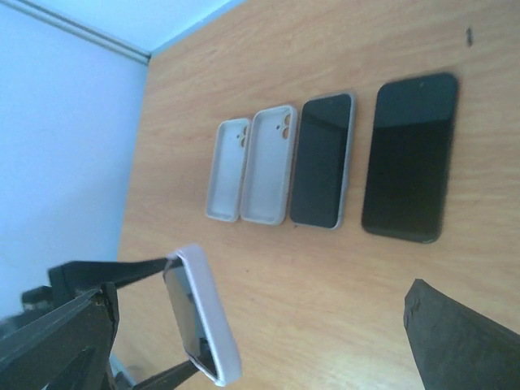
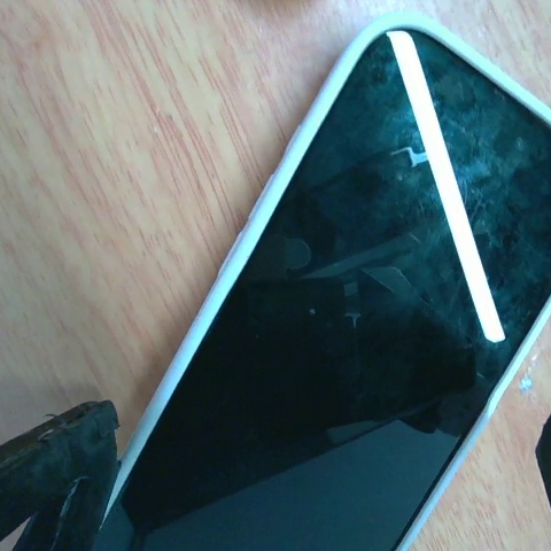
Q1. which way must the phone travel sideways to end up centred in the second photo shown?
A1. Left

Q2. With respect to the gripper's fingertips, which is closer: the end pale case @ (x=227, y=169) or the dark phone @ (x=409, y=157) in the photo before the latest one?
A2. The dark phone

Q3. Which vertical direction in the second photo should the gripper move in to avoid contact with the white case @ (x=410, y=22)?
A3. Down

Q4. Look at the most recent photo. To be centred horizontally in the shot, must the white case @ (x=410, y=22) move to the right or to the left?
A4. Left

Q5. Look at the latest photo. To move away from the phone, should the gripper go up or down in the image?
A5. Down

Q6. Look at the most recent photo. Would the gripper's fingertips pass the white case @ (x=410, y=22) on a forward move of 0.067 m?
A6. Yes

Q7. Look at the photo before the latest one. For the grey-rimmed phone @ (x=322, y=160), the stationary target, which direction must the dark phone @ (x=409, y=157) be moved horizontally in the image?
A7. Left

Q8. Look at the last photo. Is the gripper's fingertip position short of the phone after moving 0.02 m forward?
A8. Yes

